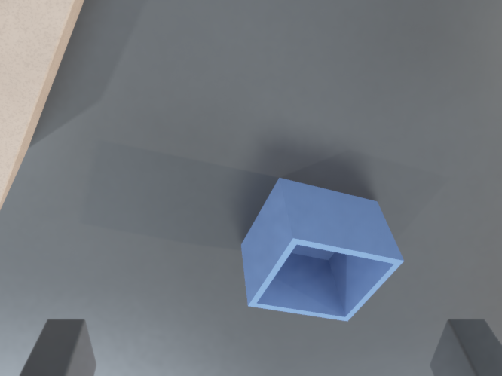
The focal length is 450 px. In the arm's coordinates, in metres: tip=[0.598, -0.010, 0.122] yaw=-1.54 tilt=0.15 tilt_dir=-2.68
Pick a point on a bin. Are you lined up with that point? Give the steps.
Bin: at (313, 268)
Going straight down, the gripper lands at: (222, 32)
Error right in the image ≈ 0.079 m
Error up in the image ≈ -0.217 m
Image right, in the arm's axes = (cos(yaw), sin(yaw)) = (cos(-1.54), sin(-1.54)) = (0.031, -1.000)
Image up, in the arm's axes = (-sin(yaw), cos(yaw)) = (1.000, 0.031)
Move = error right · image right + error up · image up = 0.079 · (0.031, -1.000) + (-0.217) · (1.000, 0.031) = (-0.215, -0.086) m
New position = tip + move = (0.598, -0.010) + (-0.215, -0.086) = (0.383, -0.096) m
Distance to move = √((-0.215)² + (-0.086)²) = 0.232 m
Lined up (within 0.02 m)? 0.232 ≥ 0.02, so no
